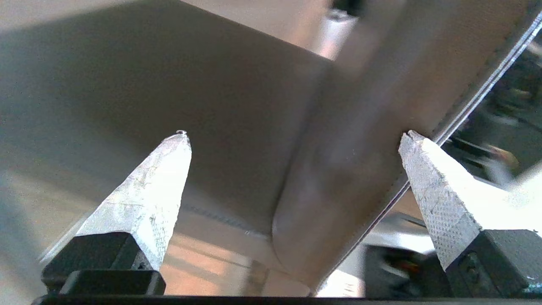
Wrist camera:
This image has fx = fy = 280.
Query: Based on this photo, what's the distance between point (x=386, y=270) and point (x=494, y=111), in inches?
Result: 14.1 in
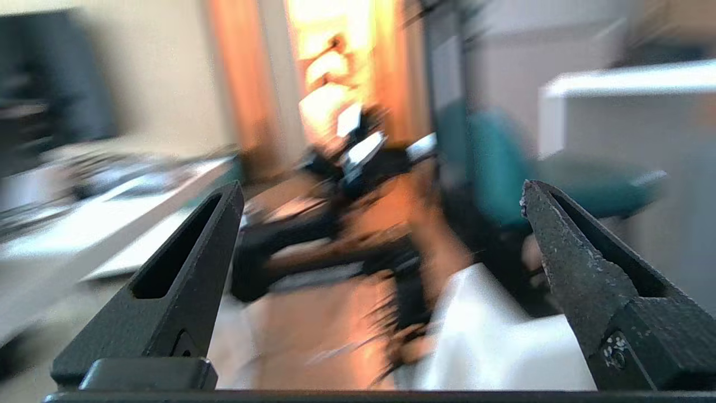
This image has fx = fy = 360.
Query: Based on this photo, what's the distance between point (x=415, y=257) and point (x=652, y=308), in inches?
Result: 23.9 in
